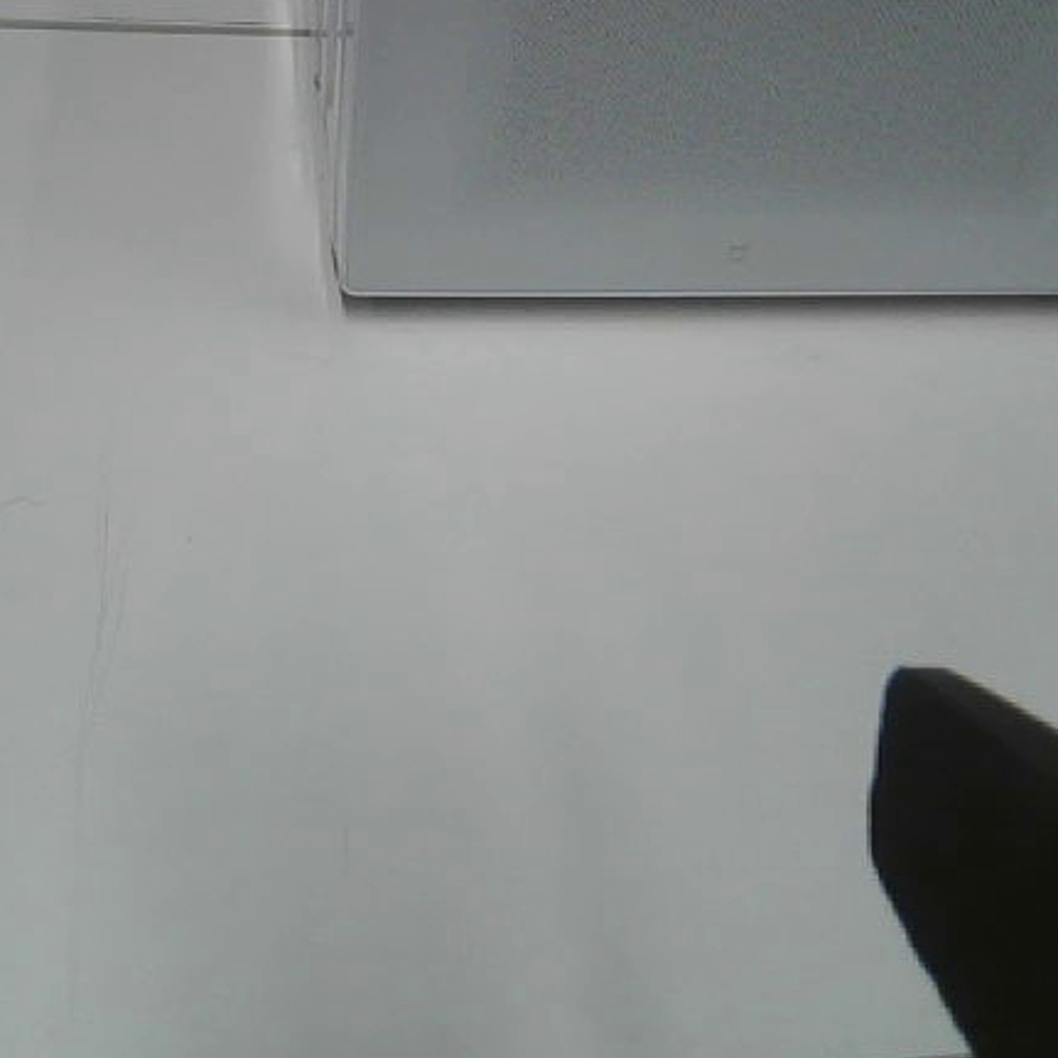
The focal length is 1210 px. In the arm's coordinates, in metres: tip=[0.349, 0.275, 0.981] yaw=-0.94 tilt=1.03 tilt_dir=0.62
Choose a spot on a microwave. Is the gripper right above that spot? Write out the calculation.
Microwave: pixel (558, 116)
Going straight down, the gripper lands: below the picture
Gap right in the picture ≈ 0.072 m
Gap up in the picture ≈ 0.366 m
Picture right, in the arm's axes = (cos(yaw), sin(yaw)) = (cos(-0.94), sin(-0.94)) = (0.590, -0.808)
Picture up, in the arm's axes = (-sin(yaw), cos(yaw)) = (0.808, 0.590)
Move = gap right × picture right + gap up × picture up = 0.072 × (0.590, -0.808) + 0.366 × (0.808, 0.590) = (0.338, 0.158) m
New position = tip + move = (0.349, 0.275) + (0.338, 0.158) = (0.687, 0.433) m
Distance to move = √(0.338² + 0.158²) = 0.373 m
Lined up (within 0.02 m)? 0.373 ≥ 0.02, so no
